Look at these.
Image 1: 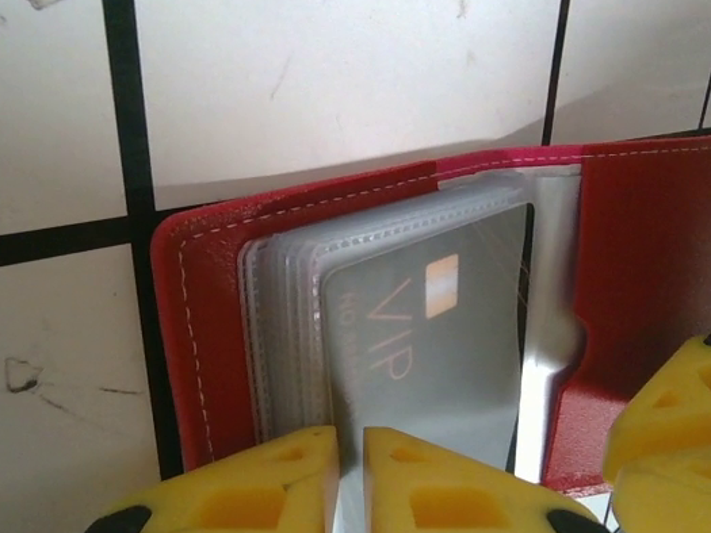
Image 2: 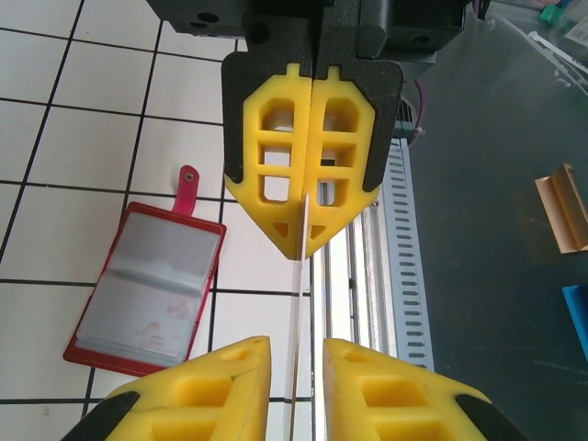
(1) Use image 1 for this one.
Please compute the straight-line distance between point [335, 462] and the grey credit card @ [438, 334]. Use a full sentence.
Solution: The grey credit card @ [438, 334] lies at a distance from point [335, 462] of about 1.3 inches.
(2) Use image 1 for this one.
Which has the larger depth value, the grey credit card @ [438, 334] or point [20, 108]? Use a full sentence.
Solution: When the grey credit card @ [438, 334] and point [20, 108] are compared by camera distance, the farther is the grey credit card @ [438, 334].
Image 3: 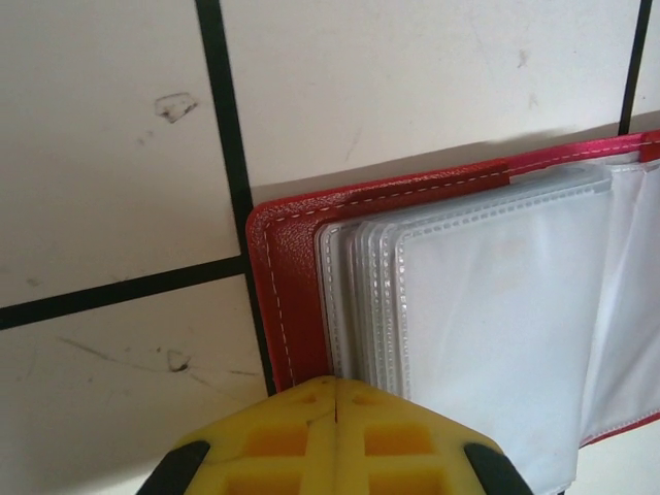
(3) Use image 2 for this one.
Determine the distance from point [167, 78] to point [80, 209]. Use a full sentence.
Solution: The straight-line distance between point [167, 78] and point [80, 209] is 7.6 inches.
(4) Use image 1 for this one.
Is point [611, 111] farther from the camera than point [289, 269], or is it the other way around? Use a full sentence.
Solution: Of point [611, 111] and point [289, 269], the more remote from the camera is point [611, 111].
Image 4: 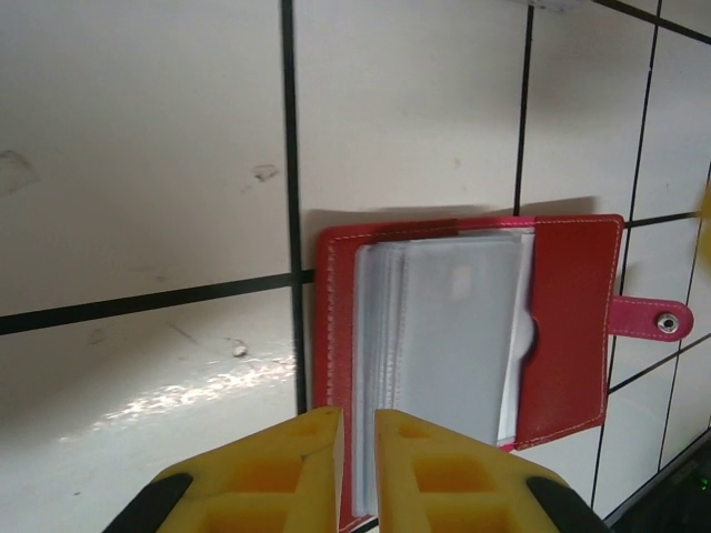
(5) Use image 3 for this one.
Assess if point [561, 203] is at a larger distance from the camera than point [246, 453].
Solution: Yes.
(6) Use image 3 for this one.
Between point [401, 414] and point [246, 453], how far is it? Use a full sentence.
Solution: From point [246, 453] to point [401, 414] it is 1.1 inches.
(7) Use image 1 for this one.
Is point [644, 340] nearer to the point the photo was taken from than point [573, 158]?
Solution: No.
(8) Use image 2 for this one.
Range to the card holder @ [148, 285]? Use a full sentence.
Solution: The card holder @ [148, 285] appears at a camera distance of 13.6 inches.
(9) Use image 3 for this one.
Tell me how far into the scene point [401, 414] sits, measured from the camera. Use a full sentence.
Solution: The picture puts point [401, 414] at a depth of 2.9 inches.
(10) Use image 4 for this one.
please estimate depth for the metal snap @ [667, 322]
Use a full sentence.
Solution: The range from the camera to the metal snap @ [667, 322] is 8.5 inches.
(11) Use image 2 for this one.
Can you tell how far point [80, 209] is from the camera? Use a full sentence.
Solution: Point [80, 209] is at a depth of 14.5 inches.
